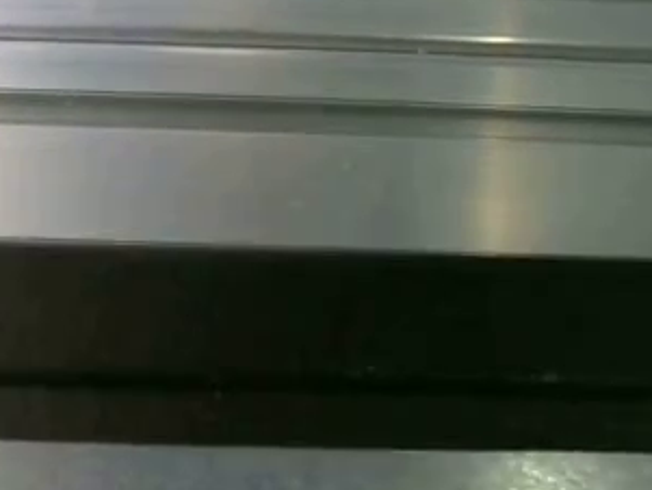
Question: The surface at (382,33) — depth?
Answer: About 24.0 centimeters

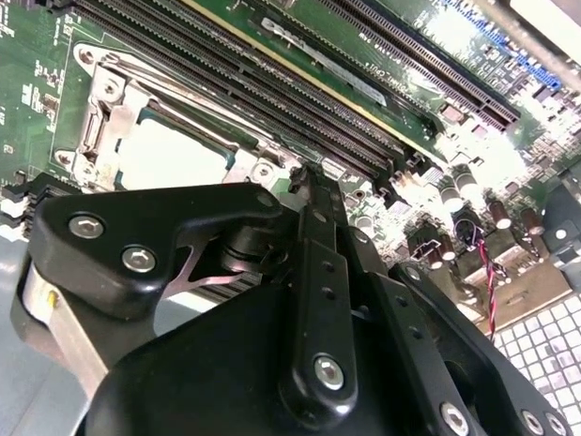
Question: The surface at (312,409) — depth?
Answer: About 6.0 centimeters

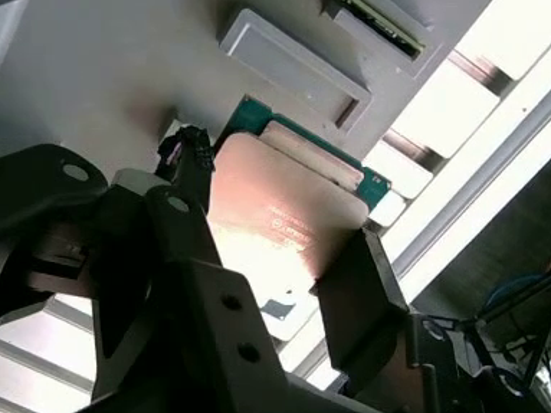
Question: The surface at (376,118) — depth?
Answer: About 23.1 centimeters

